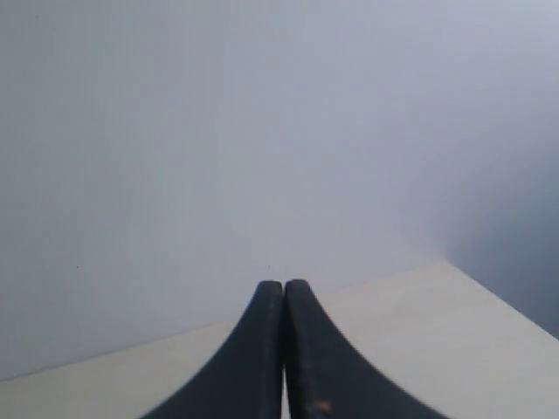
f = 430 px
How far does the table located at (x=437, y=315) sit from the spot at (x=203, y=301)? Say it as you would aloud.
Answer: thirty-nine centimetres
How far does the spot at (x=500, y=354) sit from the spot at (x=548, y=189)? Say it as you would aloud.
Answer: thirty-eight centimetres
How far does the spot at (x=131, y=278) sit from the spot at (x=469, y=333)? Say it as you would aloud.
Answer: fifty-three centimetres
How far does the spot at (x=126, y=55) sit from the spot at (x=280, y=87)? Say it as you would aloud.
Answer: twenty-two centimetres
